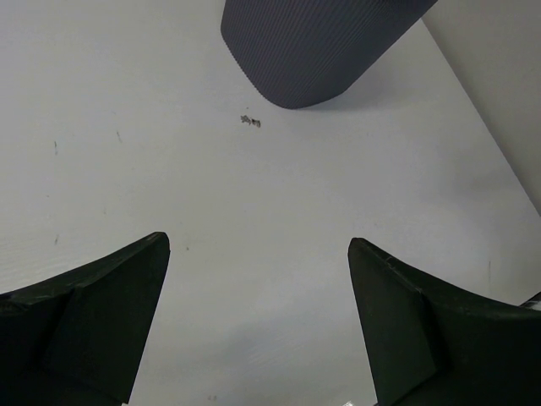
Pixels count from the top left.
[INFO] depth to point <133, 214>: 35.0 cm.
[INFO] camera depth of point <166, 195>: 37.2 cm.
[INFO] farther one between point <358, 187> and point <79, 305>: Point <358, 187>.
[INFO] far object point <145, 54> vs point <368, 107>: Point <368, 107>.
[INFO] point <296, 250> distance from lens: 41.0 cm.
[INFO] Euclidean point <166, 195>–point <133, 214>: 4.1 cm.
